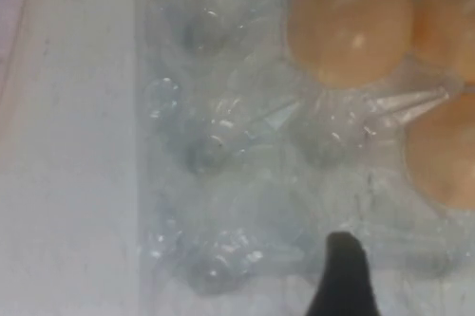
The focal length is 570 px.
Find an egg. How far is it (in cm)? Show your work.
Position in the image: (351, 17)
Edge pixels: (287, 23), (412, 23)
Size in the image = 412 - 287 = 125 px
Real size: about 4.8 cm
Depth = focal length * real size / size in the image = 570 * 4.8 / 125 = 21.9 cm
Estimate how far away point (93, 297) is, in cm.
23.9
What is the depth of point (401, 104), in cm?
24.7
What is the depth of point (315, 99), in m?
0.25
